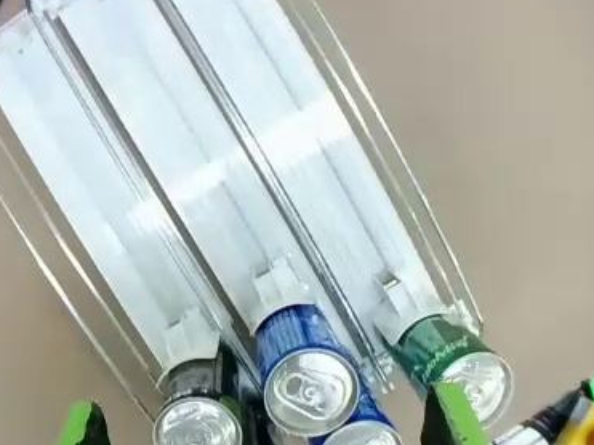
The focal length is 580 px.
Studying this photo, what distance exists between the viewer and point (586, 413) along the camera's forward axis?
60.3 centimetres

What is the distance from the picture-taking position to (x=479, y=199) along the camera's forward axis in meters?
0.448

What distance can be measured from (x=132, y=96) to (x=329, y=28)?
152 millimetres

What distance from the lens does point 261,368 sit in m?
0.327

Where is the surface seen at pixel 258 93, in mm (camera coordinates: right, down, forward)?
(-26, -93, 409)

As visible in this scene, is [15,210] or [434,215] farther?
[434,215]

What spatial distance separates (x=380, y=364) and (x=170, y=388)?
17.7 centimetres

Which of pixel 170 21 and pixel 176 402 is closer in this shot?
pixel 176 402

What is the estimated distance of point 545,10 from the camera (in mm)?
432

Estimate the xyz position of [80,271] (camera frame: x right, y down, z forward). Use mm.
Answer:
(-163, 36, 416)

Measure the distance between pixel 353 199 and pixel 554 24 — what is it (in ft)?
0.756

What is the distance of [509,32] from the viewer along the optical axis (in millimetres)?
431

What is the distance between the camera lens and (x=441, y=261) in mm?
452

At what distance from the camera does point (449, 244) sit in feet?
1.477

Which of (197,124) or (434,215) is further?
(434,215)

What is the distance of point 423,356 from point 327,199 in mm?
140

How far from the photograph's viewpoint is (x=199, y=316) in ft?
1.387

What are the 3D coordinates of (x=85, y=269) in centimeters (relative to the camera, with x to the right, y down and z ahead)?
(-15.9, 3.5, 41.6)

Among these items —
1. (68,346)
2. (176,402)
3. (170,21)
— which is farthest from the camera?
(68,346)

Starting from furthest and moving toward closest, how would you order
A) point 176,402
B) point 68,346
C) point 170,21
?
1. point 68,346
2. point 170,21
3. point 176,402

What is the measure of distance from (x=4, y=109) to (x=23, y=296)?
146mm

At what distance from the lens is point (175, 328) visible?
1.293 feet

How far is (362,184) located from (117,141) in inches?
7.15
